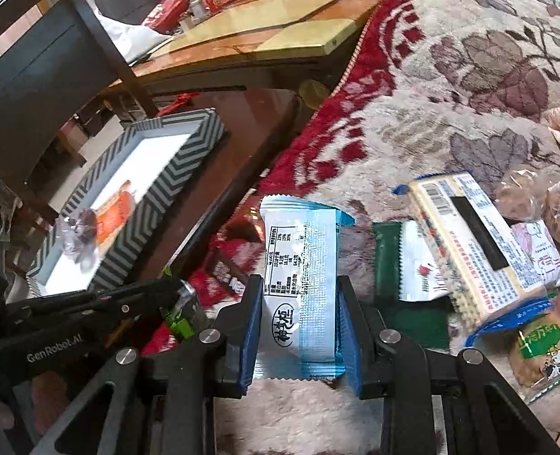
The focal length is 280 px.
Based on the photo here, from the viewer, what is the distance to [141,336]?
23.8 centimetres

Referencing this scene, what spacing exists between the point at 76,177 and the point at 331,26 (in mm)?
2001

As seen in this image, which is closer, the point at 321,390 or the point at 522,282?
the point at 522,282

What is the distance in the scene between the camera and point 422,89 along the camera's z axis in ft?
0.991

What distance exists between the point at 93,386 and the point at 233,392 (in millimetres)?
42

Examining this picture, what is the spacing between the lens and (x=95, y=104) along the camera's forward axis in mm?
1915

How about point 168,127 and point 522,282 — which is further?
point 168,127

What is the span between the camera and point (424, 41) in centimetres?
28.3

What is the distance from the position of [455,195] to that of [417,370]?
0.138m

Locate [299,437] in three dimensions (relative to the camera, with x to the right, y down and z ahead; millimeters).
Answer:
(10, 135, 142)

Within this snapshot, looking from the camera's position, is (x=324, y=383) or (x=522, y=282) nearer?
(x=522, y=282)

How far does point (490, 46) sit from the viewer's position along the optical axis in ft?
0.741

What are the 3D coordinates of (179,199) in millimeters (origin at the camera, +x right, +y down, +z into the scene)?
(-113, -31, 298)

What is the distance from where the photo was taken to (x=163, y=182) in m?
0.280

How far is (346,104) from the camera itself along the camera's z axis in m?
0.317

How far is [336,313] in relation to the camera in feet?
0.347

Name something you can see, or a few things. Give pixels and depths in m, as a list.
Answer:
- blue packet (301, 276): 0.113 m
- blanket (460, 113): 0.243 m

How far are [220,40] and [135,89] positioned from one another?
32.1cm
